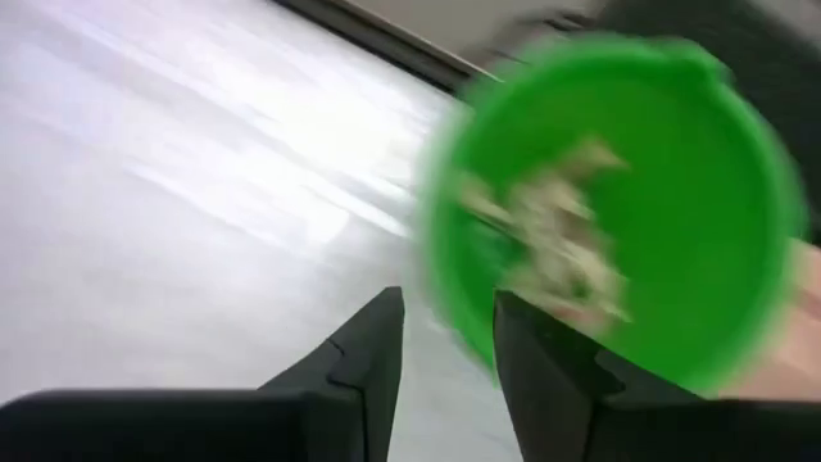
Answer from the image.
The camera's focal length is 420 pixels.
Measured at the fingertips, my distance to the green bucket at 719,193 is 0.183 m.
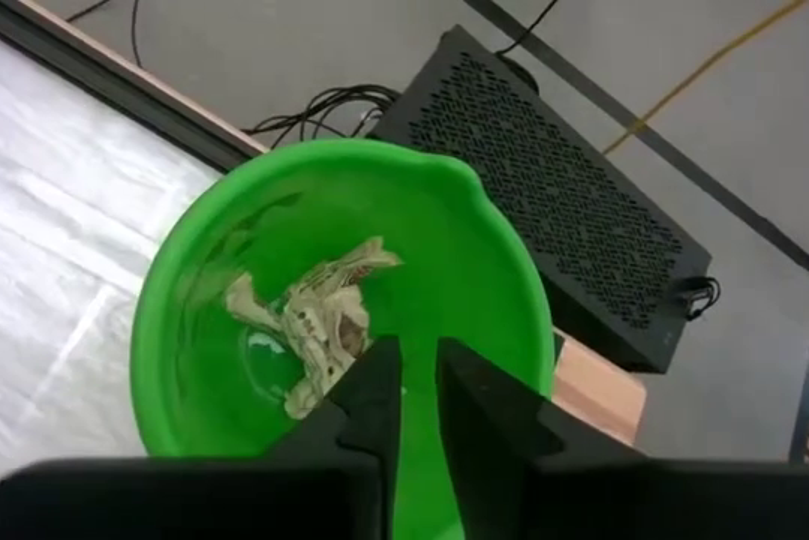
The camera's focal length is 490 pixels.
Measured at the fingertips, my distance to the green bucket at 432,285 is 0.163 m.
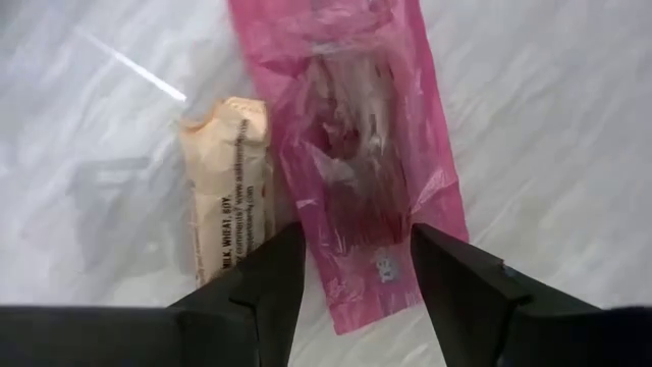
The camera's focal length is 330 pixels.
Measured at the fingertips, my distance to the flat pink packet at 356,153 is 0.033 m.
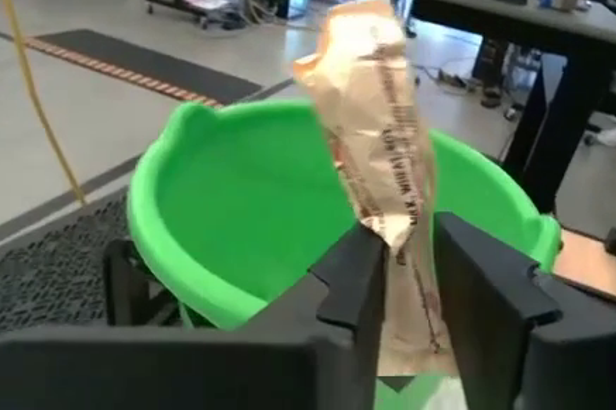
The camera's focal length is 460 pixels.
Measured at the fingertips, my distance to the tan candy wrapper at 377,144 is 0.028 m.
